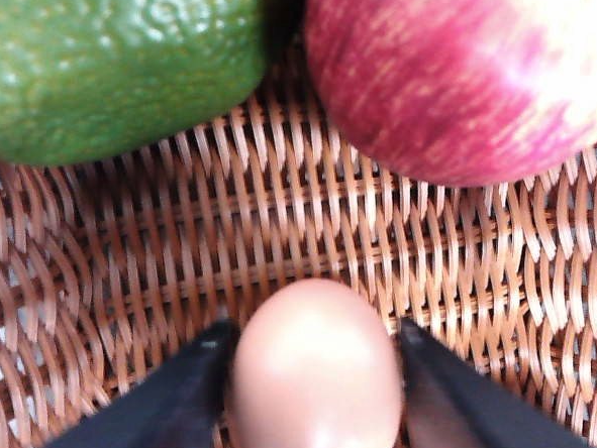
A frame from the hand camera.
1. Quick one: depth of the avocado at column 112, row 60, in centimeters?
8.1 cm from the camera.
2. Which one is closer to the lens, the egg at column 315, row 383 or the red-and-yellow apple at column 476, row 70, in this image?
the red-and-yellow apple
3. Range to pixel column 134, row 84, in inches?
It's 3.4 in away.
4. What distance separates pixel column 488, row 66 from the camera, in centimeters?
Approximately 6.4 cm.
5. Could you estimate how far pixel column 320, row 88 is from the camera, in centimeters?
Estimated at 9.2 cm.
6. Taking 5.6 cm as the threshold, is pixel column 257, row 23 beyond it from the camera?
yes
